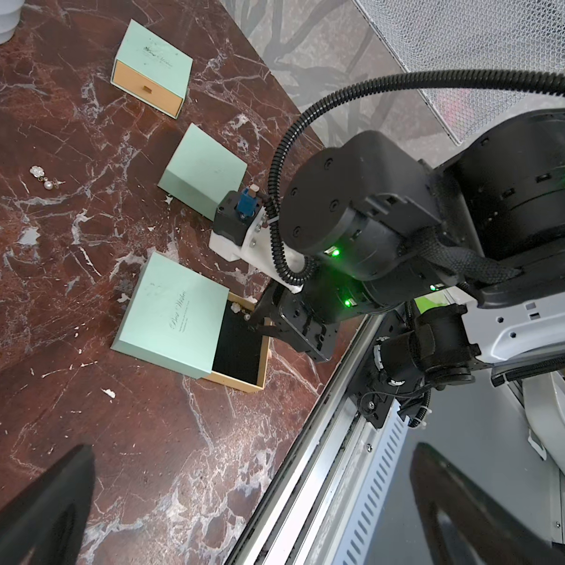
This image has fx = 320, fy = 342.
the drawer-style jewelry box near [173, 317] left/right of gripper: Left
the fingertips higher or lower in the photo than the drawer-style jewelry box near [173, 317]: Lower
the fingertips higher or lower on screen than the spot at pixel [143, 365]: Lower
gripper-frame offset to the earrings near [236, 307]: Left by 18 millimeters, down by 105 millimeters, forward by 256 millimeters
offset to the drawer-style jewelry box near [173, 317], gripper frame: Left by 77 millimeters, down by 82 millimeters, forward by 201 millimeters
